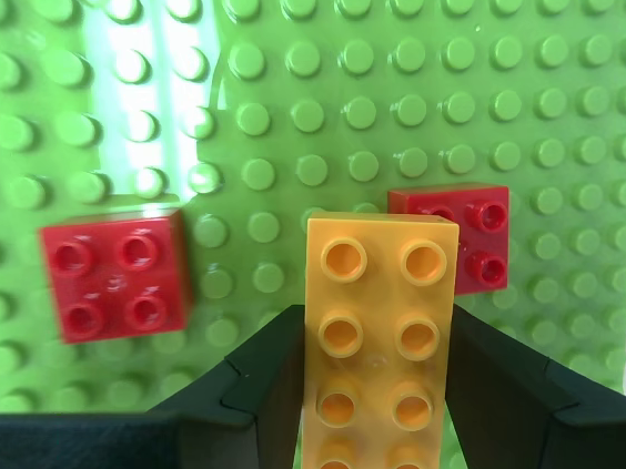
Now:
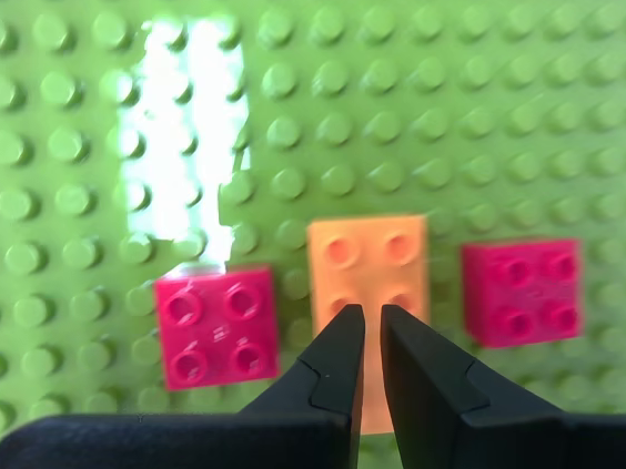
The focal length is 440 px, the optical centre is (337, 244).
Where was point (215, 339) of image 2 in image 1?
[110, 291]
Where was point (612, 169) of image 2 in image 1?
[553, 111]
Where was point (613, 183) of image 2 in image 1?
[554, 127]
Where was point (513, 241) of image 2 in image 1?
[442, 187]
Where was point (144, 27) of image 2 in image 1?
out of view
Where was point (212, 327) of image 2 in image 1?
[105, 278]
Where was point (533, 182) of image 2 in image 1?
[468, 124]
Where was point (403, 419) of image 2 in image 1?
on the gripper
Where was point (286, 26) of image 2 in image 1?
out of view
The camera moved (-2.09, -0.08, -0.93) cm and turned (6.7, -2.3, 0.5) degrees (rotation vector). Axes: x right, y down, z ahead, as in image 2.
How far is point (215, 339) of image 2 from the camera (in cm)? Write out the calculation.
Same point in image 1: (110, 291)
Lens distortion: small
With the camera's turn undone = (110, 291) rotated by (-6.7, 2.3, -0.5) degrees = (128, 344)
Shift in x = 128 - 215 = -87 px
Pixels from centre = 128 - 337 = -209 px
Depth = (focal length * move right - pixels from centre * move ahead) / shift = (440 * (-2.09) - (-209) * (-0.93)) / (-87) = (-919.6 - 194.37) / (-87) = -1113.97 / (-87) = 12.8 cm
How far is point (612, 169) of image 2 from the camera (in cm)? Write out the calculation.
Same point in image 1: (553, 111)
Lens distortion: small
With the camera's turn undone = (553, 111) rotated by (-6.7, 2.3, -0.5) degrees = (568, 161)
Shift in x = 568 - 612 = -44 px
Pixels from centre = 568 - 337 = 231 px
Depth = (focal length * move right - pixels from centre * move ahead) / shift = (440 * (-2.09) - 231 * (-0.93)) / (-44) = (-919.6 - (-214.83)) / (-44) = -704.77 / (-44) = 16.0 cm
